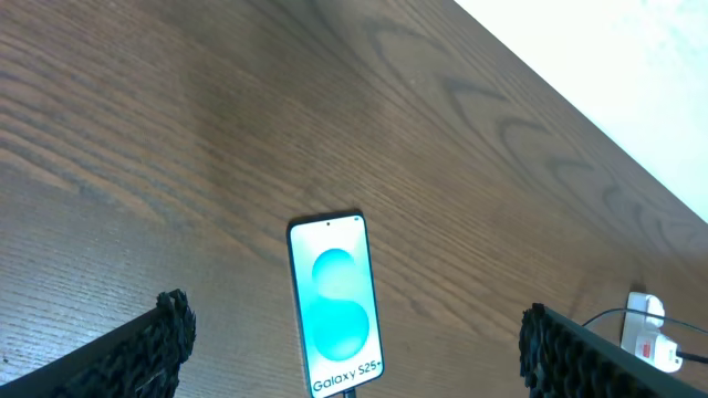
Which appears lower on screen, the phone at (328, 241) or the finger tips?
the finger tips
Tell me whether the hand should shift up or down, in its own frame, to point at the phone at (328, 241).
down
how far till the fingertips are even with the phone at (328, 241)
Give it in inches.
8.0 inches
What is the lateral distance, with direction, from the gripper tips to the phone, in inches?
left by 1.0 inches
